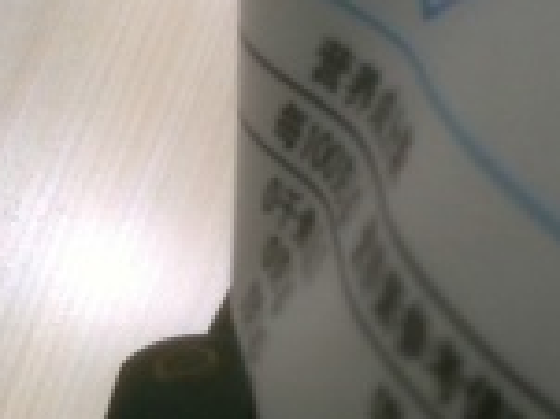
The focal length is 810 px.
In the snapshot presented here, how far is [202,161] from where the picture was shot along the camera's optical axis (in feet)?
1.185

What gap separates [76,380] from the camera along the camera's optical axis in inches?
12.03

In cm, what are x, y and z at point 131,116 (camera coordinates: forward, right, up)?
(28.4, -4.8, 3.2)

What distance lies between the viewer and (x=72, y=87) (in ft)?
0.795

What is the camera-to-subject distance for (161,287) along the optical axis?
14.31 inches

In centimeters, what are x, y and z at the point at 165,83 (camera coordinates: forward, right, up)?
(30.2, -4.0, 4.6)

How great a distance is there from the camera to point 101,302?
0.308m

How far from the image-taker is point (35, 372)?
273 millimetres

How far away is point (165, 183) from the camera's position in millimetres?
330

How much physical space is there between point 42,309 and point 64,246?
0.020 metres

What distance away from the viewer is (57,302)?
0.275 metres

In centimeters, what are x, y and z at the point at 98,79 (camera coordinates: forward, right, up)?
(25.5, -5.3, 3.9)

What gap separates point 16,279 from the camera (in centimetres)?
24.5
